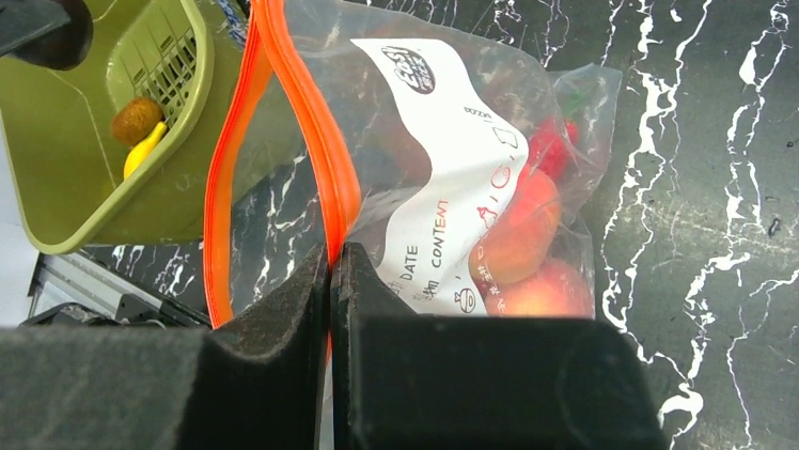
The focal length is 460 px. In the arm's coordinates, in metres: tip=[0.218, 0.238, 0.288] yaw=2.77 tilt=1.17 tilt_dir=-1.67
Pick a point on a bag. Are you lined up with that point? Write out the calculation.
Bag: pixel (444, 153)
Spot straight below the gripper: (516, 278)
Offset right in the image ≈ 0.029 m, after correcting for the viewing angle (in raw pixels, the point is left of the landing spot)
Offset up in the image ≈ 0.035 m
Image right, in the arm's axes = (cos(yaw), sin(yaw)) = (cos(2.77), sin(2.77)) = (-0.932, 0.363)
Image up, in the arm's axes = (-sin(yaw), cos(yaw)) = (-0.363, -0.932)
Move = offset right · image right + offset up · image up = 0.029 · (-0.932, 0.363) + 0.035 · (-0.363, -0.932) = (-0.040, -0.022) m
Goal = tip + move = (0.218, 0.238) + (-0.040, -0.022) = (0.178, 0.216) m
Length of the move = √((-0.040)² + (-0.022)²) = 0.046 m
Lined up (within 0.02 m)? 0.046 ≥ 0.02, so no
